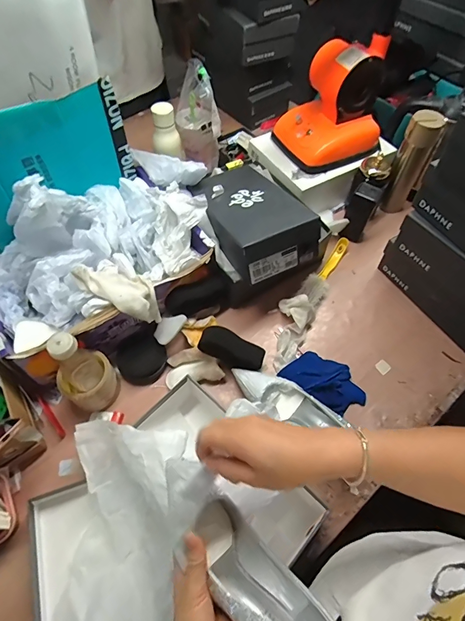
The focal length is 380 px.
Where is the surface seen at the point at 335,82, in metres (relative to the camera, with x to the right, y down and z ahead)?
(0.212, -0.471, 0.781)

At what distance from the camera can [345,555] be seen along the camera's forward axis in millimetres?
474

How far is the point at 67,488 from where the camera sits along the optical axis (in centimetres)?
62.6

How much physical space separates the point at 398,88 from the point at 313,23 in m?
0.30

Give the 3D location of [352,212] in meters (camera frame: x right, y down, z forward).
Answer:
(0.270, -0.221, 0.852)

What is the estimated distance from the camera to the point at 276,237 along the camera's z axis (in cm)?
67.8

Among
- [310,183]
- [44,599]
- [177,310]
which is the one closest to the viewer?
[44,599]

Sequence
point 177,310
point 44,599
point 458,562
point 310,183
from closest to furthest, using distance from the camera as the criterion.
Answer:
point 458,562, point 44,599, point 177,310, point 310,183

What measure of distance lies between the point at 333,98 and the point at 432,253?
39.4cm

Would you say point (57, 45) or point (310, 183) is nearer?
point (57, 45)

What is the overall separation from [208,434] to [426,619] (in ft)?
0.71

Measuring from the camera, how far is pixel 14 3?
51.6 centimetres

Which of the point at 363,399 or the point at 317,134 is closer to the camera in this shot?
the point at 363,399

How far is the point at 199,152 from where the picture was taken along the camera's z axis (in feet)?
2.99

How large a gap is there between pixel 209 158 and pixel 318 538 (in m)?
0.84

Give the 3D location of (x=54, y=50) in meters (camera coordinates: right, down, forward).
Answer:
(-0.271, -0.394, 0.575)

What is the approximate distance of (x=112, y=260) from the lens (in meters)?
0.72

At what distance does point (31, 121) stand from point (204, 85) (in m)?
0.36

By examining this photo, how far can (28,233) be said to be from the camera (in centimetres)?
68.7

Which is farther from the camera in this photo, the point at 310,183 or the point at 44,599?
the point at 310,183

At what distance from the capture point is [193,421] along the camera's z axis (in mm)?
669

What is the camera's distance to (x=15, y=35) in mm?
540

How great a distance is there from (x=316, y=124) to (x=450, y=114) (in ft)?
0.94
